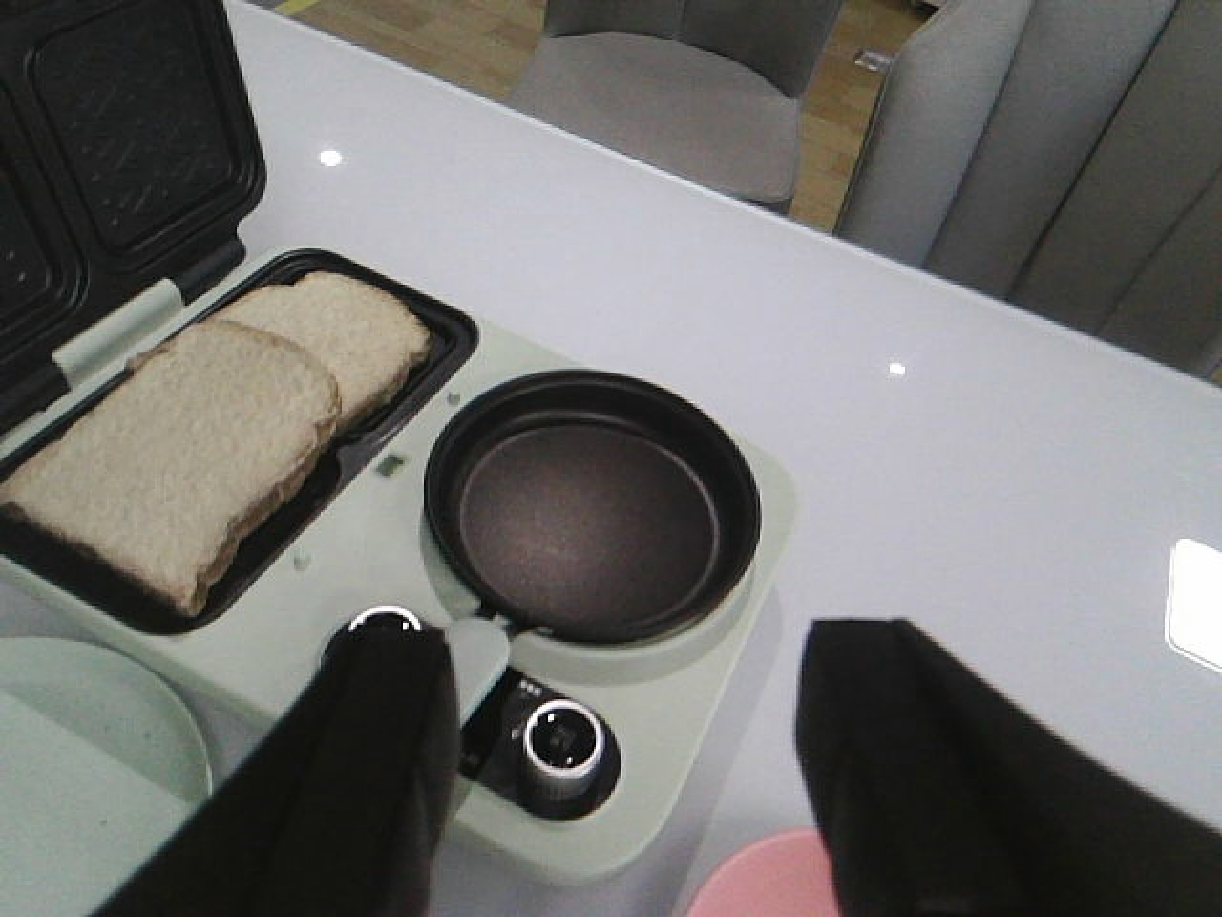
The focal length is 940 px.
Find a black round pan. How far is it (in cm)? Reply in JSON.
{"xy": [592, 505], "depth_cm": 47.7}
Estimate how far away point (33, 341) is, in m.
0.451
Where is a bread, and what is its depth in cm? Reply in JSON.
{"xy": [155, 486], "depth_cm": 41.6}
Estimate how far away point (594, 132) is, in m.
1.383
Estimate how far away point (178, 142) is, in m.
0.501
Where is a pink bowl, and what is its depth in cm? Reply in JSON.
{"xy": [778, 877], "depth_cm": 38.4}
